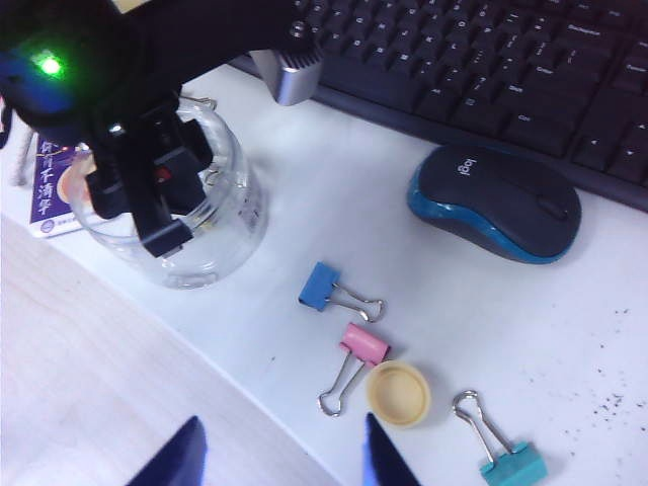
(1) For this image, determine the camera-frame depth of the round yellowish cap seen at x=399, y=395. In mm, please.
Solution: 241 mm
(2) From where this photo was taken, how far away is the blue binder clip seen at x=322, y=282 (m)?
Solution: 0.273 m
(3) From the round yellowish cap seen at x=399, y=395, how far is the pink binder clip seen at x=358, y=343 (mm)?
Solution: 34 mm
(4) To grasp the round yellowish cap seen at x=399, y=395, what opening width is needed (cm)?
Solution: 3.2 cm
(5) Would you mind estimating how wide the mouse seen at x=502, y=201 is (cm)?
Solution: 5.4 cm
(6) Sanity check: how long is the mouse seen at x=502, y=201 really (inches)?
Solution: 3.7 in
